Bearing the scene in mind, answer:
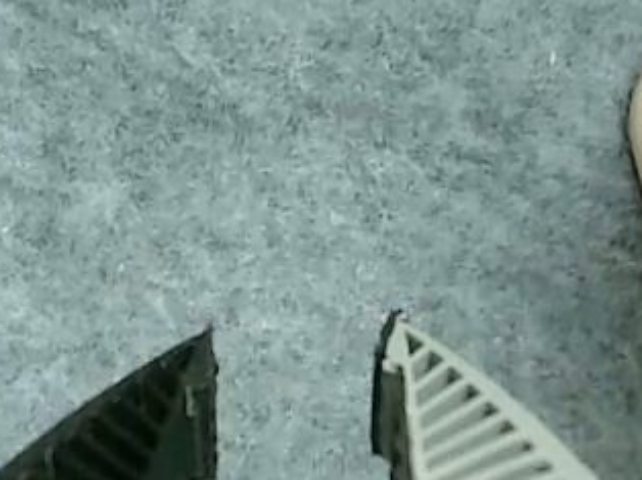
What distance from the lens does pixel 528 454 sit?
105mm

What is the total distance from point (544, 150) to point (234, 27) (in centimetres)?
6.3

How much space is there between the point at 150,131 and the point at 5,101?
0.090 ft

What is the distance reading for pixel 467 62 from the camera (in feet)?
0.577

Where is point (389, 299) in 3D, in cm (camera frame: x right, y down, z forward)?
(1.3, 1.1, 17.5)

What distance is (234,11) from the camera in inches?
6.77

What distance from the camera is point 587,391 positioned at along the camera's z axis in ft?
0.587

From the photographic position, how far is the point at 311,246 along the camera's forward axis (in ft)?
0.570

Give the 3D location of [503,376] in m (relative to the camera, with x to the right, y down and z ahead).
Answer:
(0.034, 0.026, 0.177)

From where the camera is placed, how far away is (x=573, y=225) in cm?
17.8

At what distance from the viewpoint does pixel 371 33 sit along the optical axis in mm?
174

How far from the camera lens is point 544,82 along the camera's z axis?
17.7 cm

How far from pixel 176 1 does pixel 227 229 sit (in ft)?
0.144

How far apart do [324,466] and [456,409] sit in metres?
0.067

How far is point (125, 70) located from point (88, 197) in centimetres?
2.5

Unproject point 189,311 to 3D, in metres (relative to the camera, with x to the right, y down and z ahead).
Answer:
(-0.025, 0.013, 0.172)

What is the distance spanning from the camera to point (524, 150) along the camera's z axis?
0.581 ft
